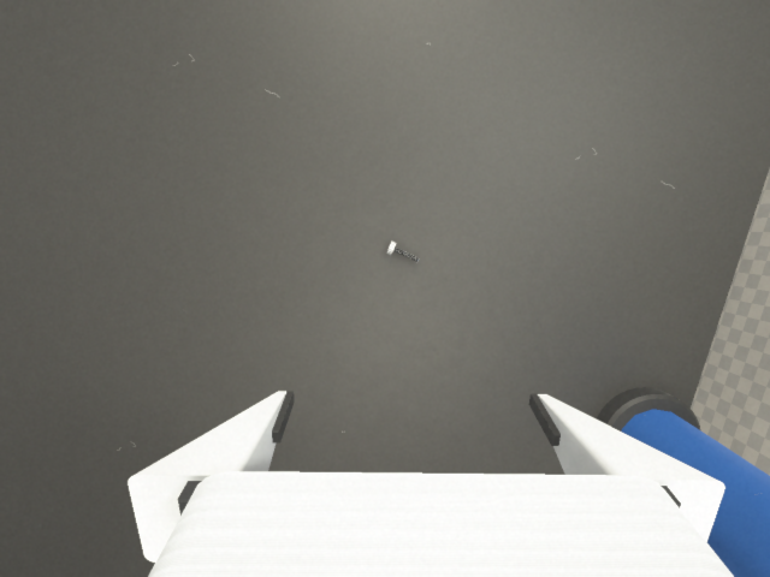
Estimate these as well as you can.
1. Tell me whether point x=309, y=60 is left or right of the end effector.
Left.
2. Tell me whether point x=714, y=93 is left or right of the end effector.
Right.
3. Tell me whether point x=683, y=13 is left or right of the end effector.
Right.
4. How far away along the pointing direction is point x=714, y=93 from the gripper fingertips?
Around 27.3 cm.
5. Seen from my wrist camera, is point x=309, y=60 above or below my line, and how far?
14.6 cm up.
